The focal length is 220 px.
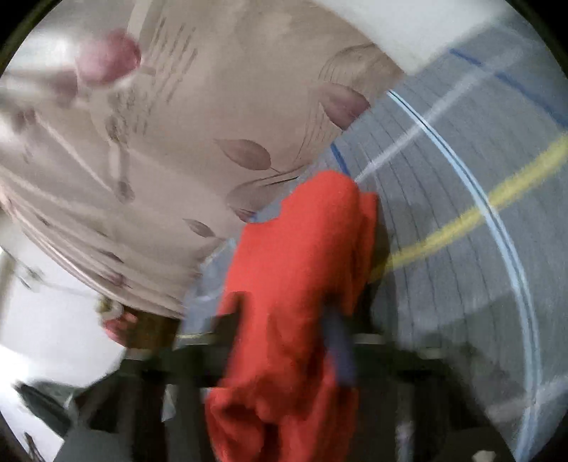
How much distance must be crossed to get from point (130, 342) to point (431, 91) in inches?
60.16

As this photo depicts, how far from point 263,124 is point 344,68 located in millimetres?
130

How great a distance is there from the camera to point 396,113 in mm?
174

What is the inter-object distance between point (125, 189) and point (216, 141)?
0.308 m

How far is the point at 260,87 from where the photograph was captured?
0.718 ft

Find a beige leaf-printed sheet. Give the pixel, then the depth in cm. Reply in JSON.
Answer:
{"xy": [199, 117], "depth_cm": 24.6}

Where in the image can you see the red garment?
(295, 291)

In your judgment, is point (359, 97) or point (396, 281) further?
point (359, 97)

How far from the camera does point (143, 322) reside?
103.8cm

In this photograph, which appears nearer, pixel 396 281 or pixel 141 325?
pixel 396 281

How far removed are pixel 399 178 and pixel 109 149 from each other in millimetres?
485

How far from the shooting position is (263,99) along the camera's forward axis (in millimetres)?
232

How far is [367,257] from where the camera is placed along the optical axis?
0.150 meters

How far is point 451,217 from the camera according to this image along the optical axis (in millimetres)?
104

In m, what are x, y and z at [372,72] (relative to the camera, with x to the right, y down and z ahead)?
(0.105, -0.196, 0.184)

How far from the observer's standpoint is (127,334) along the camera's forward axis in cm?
102.0

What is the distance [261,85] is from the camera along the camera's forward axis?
0.709 ft

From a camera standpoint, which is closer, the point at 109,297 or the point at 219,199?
the point at 219,199

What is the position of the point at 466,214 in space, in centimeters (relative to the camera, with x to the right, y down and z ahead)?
(10.8, -1.5, 9.4)
